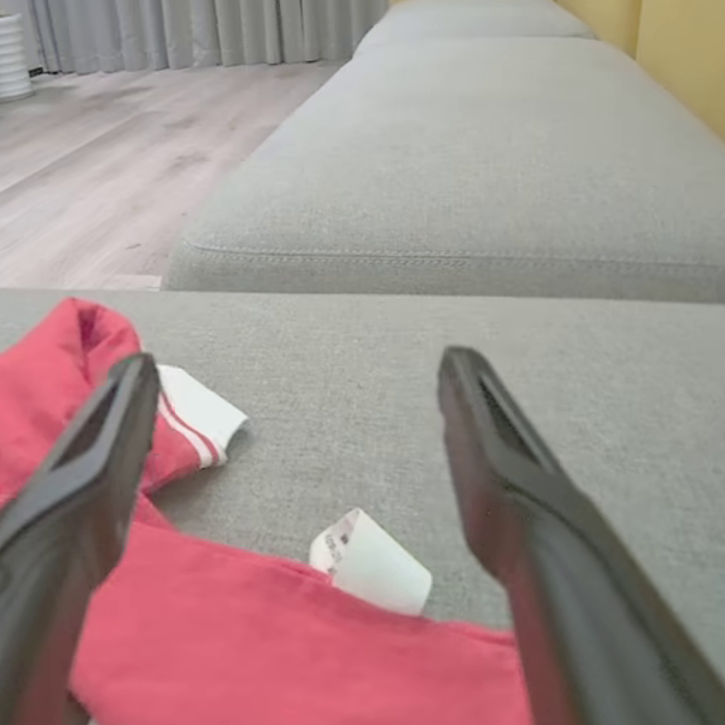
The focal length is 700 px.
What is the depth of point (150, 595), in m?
0.195
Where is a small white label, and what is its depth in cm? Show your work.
Position in the image: (354, 553)
Edge pixels: (327, 528), (419, 613)
Span in the image = √((419 - 327)² + (613 - 528)²) = 125 px
Real span ≈ 3.6 cm
Depth = focal length · real span / span in the image = 700 · 3.6 / 125 = 20.2 cm
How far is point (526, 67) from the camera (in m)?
1.068
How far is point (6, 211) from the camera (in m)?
1.792
